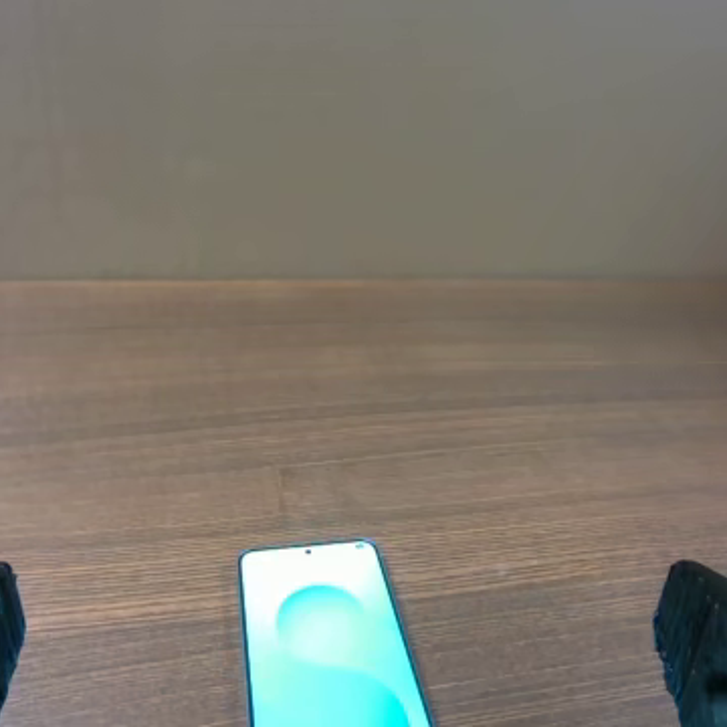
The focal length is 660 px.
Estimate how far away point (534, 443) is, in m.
0.432
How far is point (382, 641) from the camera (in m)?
0.282
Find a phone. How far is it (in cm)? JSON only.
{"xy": [328, 653], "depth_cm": 27.5}
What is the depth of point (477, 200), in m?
0.635
